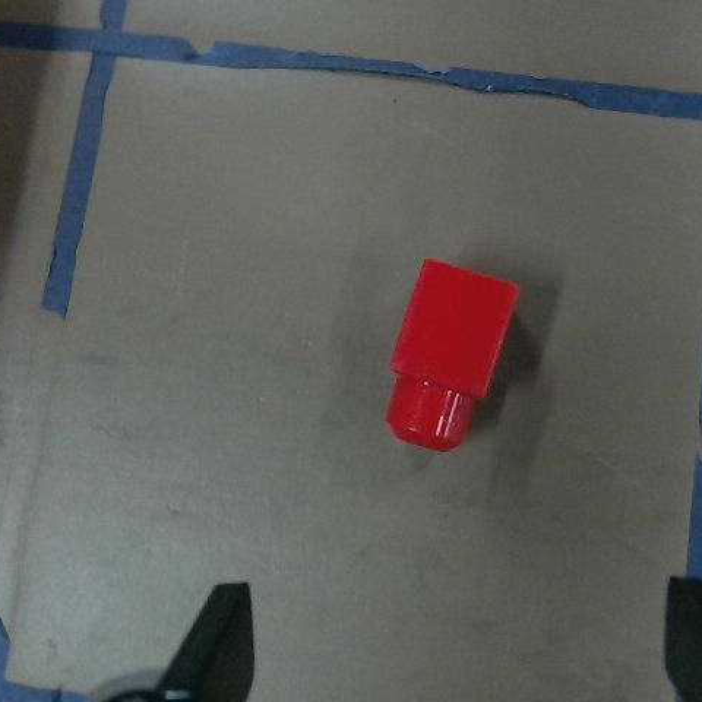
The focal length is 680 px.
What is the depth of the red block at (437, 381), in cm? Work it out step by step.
True size ≈ 5.6 cm
Edge pixels: (418, 443), (472, 271)
Size in pixels = √((472 − 418)² + (443 − 271)²) = 180 px
Depth = focal length × true size / size in pixels = 680 × 5.6 / 180 = 21.2 cm
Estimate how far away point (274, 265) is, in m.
0.247
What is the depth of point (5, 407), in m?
0.247
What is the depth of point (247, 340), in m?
0.245
